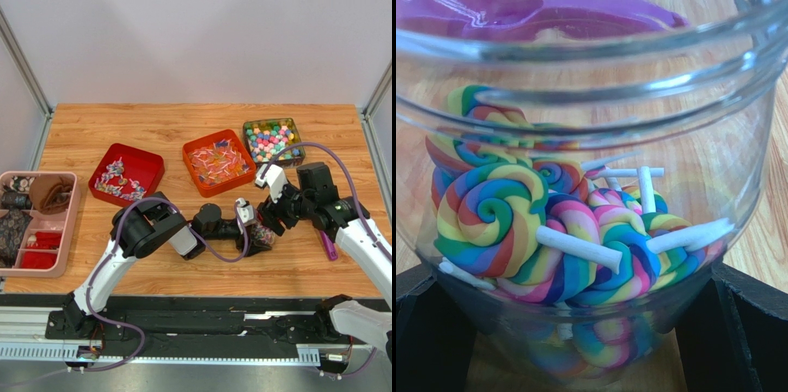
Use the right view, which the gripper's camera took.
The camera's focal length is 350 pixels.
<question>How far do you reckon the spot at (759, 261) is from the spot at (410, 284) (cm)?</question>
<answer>14.4 cm</answer>
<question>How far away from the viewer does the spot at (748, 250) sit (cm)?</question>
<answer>16.6 cm</answer>
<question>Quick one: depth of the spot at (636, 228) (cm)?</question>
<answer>7.5 cm</answer>
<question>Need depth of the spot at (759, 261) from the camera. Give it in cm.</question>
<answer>16.3 cm</answer>
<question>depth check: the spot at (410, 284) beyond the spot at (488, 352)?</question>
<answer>no</answer>
